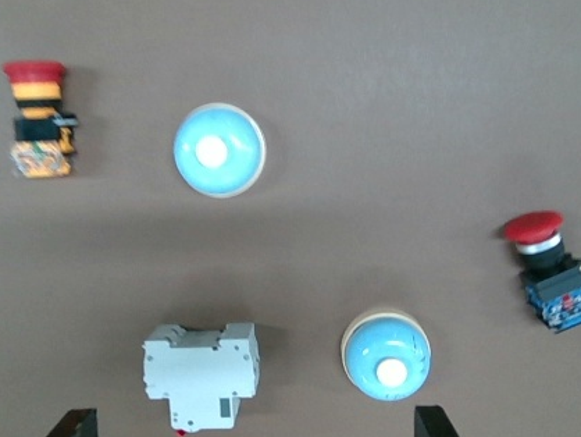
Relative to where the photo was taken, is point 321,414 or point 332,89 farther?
point 321,414

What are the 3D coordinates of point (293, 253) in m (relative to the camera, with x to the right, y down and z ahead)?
(0.002, 0.026, 0.394)

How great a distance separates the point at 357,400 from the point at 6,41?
36.7 centimetres

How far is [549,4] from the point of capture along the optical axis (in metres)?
0.36

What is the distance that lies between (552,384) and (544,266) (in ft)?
0.34

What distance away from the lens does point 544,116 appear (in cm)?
37.2

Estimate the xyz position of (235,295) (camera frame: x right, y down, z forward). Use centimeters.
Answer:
(-4.1, 5.7, 40.0)

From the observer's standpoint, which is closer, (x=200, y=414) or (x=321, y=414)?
(x=200, y=414)

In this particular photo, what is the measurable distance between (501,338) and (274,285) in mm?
172

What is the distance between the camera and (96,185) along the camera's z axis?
0.39m

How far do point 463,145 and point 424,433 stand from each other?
28.0 centimetres

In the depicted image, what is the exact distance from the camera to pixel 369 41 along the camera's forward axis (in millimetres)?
370

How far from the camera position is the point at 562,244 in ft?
1.18

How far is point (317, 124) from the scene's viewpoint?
1.247 feet

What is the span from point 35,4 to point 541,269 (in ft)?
1.30

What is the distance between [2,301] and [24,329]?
0.088 ft

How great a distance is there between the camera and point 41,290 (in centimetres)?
40.5

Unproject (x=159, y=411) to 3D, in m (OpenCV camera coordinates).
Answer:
(-0.102, 0.149, 0.415)

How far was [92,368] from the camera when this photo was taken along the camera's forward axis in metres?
0.41

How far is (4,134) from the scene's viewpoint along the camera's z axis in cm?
38.8
